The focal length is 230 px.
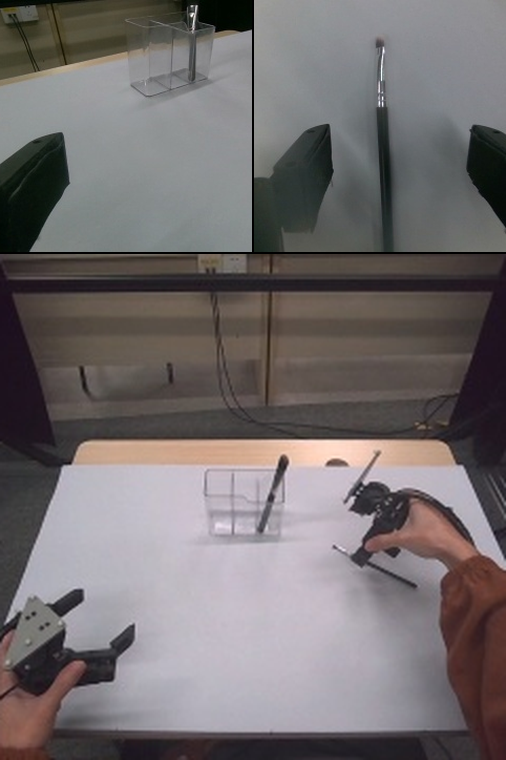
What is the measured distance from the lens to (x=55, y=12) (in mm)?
1374

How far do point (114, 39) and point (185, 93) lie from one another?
4.690 ft

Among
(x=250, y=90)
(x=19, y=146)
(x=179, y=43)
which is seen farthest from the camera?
(x=250, y=90)

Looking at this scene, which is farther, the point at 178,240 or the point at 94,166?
the point at 94,166

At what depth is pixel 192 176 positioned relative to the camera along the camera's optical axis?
0.21 metres

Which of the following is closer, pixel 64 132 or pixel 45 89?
pixel 64 132

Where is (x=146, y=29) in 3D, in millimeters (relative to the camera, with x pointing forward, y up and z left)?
(285, 122, -26)

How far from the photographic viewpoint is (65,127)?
295mm

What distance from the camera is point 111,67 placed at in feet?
1.46

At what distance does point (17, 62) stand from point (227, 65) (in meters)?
1.28

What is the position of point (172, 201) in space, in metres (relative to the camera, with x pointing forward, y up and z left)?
(0.191, -0.065, -0.040)

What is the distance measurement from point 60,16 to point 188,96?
1.32 meters

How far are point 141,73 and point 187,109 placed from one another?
0.09 m

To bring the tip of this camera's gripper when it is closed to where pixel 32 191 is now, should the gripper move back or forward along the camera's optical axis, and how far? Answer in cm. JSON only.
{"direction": "back", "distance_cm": 4.0}

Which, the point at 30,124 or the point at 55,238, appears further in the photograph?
the point at 30,124

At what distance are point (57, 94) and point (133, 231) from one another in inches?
10.20

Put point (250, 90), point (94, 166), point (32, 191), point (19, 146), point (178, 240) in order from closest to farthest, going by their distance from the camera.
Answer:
point (32, 191) < point (178, 240) < point (94, 166) < point (19, 146) < point (250, 90)

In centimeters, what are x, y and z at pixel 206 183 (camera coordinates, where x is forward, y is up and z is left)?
(20.3, -5.3, -7.4)

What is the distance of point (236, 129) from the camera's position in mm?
262

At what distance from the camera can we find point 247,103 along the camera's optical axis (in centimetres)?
30.7

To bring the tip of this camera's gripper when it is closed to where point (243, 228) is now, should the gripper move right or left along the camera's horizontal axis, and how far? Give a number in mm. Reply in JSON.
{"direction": "right", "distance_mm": 69}

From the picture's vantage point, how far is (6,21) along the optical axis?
4.127ft

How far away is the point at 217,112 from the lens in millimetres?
294

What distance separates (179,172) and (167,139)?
5.3 cm

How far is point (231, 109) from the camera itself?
0.975 feet

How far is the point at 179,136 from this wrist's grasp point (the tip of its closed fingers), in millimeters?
155

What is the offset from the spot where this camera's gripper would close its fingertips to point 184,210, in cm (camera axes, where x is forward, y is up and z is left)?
(7.2, -6.2, -2.6)
